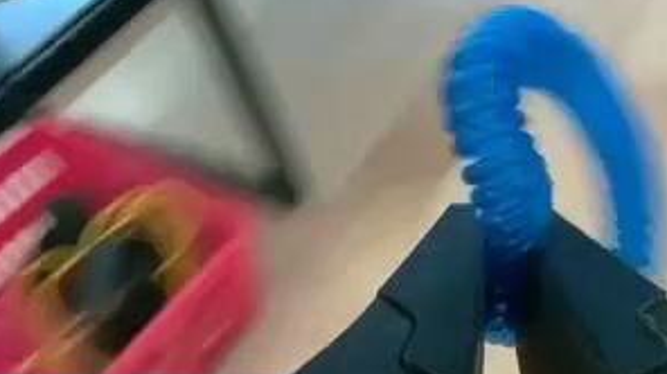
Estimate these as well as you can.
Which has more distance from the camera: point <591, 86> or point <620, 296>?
Point <591, 86>.
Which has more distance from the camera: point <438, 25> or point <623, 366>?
Point <438, 25>.
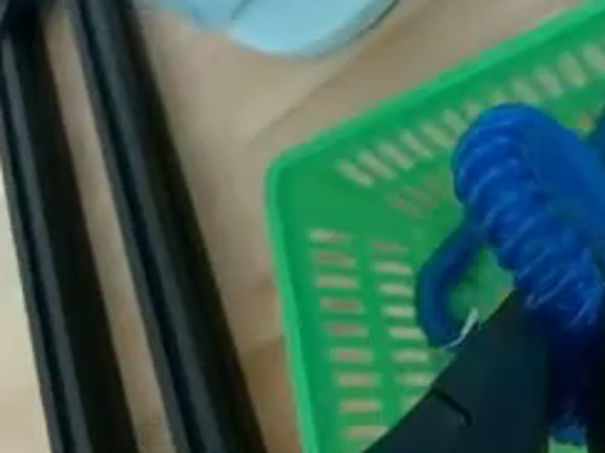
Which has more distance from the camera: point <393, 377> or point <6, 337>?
Point <6, 337>.
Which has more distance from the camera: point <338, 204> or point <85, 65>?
Point <85, 65>.
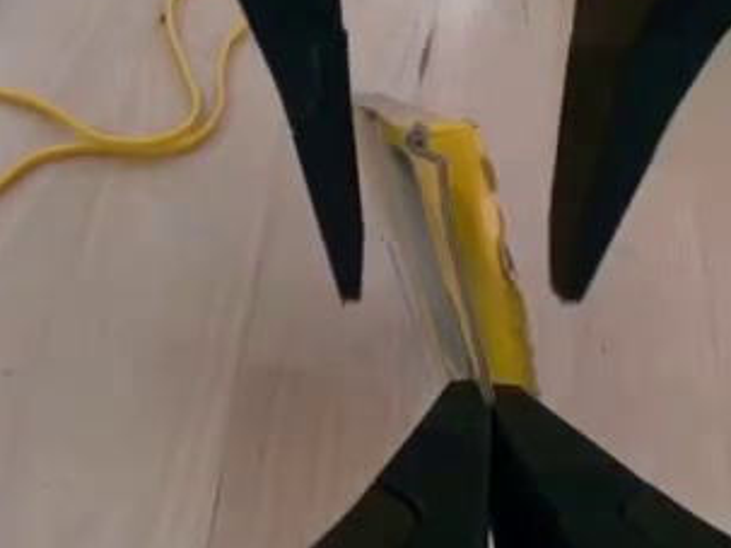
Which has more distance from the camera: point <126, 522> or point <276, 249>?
Point <276, 249>.
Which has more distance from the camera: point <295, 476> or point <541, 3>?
Point <541, 3>.
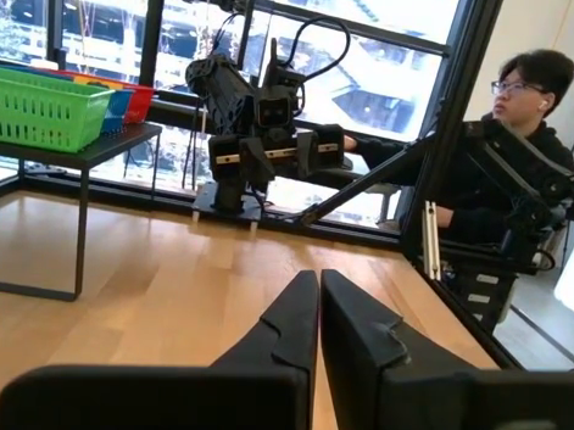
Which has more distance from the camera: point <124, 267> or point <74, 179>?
Point <74, 179>.
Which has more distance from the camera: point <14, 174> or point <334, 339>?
Point <14, 174>.
